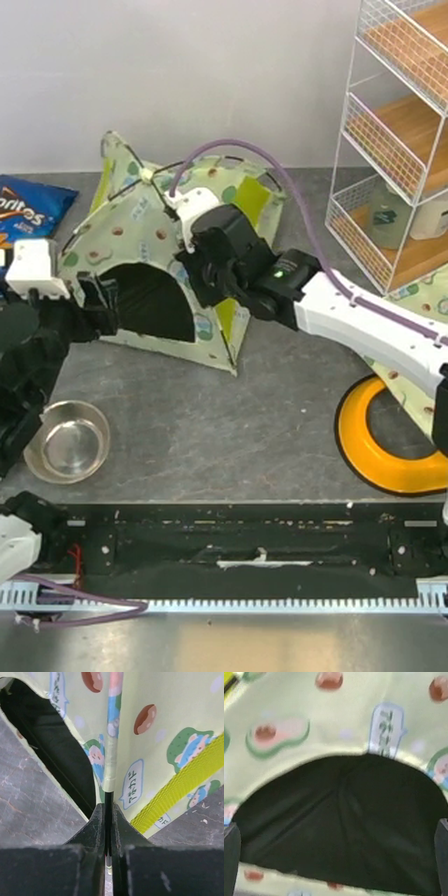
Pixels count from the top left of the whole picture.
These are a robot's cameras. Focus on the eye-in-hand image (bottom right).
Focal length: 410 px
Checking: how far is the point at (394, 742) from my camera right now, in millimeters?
271mm from the camera.
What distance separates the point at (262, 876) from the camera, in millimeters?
Depth: 395mm.
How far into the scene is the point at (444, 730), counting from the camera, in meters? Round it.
Estimated at 0.27m.
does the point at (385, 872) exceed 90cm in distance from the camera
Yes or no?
No.
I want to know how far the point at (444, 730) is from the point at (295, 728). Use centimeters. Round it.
Roughly 10cm in a straight line.
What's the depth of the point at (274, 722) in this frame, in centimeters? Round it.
About 25cm.
